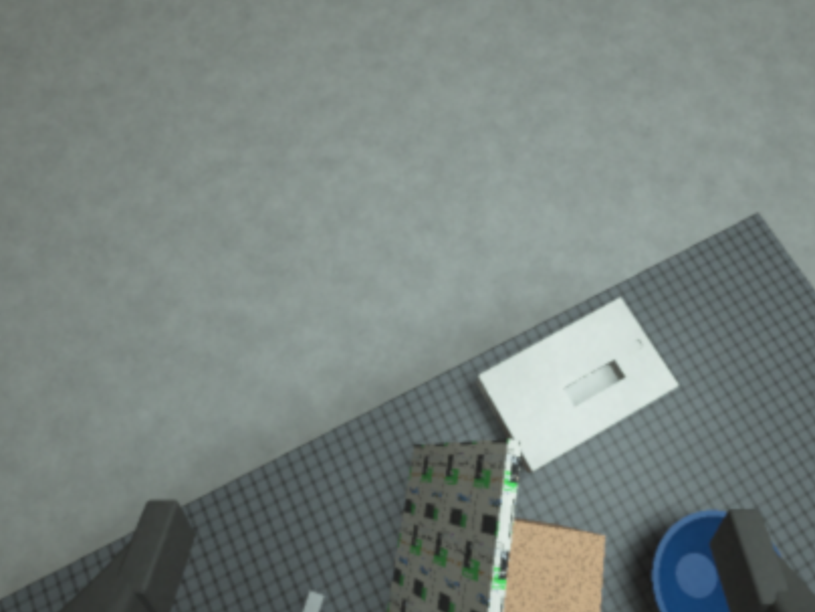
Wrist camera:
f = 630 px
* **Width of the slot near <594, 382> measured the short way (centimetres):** 2.0
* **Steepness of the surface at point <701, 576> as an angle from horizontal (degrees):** 0
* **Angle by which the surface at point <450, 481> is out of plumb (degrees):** 20
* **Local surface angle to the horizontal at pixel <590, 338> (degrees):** 0
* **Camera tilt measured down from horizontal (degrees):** 73
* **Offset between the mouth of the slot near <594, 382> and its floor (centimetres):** 2.3
